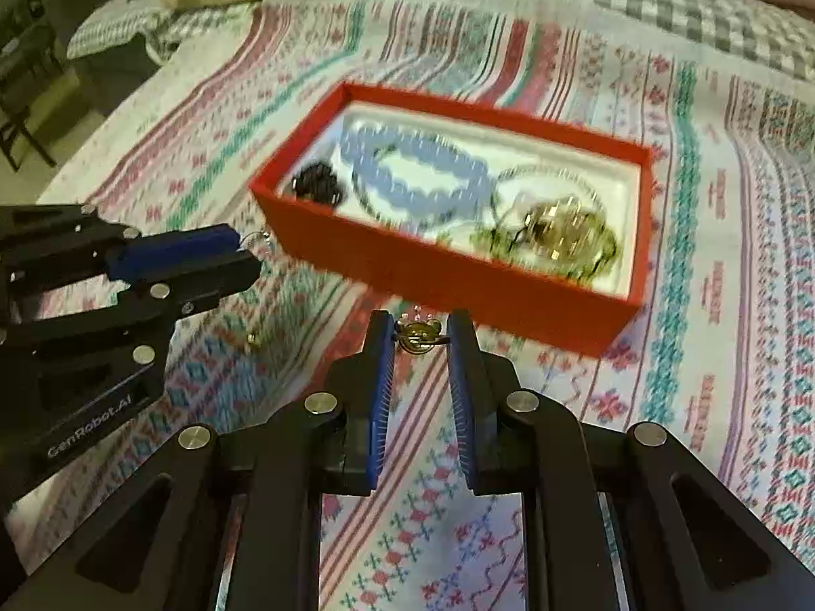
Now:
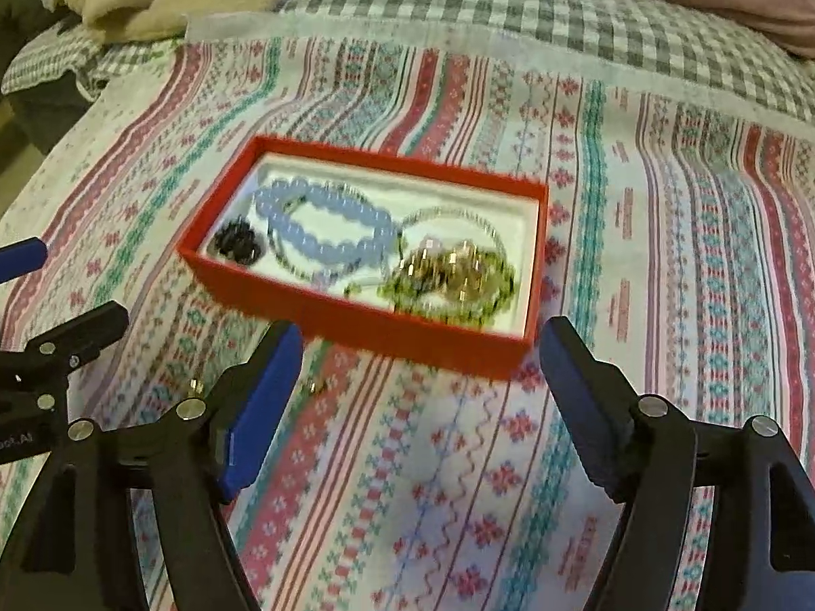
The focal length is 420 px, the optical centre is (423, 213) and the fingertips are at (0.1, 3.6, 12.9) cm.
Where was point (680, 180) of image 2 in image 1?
[769, 166]
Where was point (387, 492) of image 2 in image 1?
[457, 471]
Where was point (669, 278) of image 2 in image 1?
[760, 263]
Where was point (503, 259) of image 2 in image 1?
[604, 221]
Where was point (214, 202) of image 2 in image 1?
[293, 147]
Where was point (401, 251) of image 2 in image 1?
[494, 207]
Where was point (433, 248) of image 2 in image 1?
[529, 204]
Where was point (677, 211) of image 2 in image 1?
[768, 197]
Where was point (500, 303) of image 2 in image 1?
[602, 266]
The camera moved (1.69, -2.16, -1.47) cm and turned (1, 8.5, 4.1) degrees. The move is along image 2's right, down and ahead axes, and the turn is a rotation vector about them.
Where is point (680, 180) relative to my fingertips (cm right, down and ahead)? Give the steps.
Same point in image 1: (769, 166)
Lens distortion: too large to triangulate
Depth ≈ 27.8 cm
Right of the camera ≈ 19.8 cm
Down from the camera ≈ -2.6 cm
From the fingertips = (right, down, depth) - fingertips = (19.8, -2.6, 27.8) - (0.1, 3.6, 12.9) = (19.7, -6.2, 14.9) cm
Would the fingertips close on that exact spot? no
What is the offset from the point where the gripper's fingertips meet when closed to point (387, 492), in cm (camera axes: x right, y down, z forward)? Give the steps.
Same point in image 1: (457, 471)
Lens distortion: too large to triangulate
Depth ≈ 17.0 cm
Right of the camera ≈ -1.7 cm
Down from the camera ≈ 13.5 cm
From the fingertips = (right, down, depth) - fingertips = (-1.7, 13.5, 17.0) - (0.1, 3.6, 12.9) = (-1.8, 9.9, 4.1) cm
Would the fingertips close on that exact spot? no
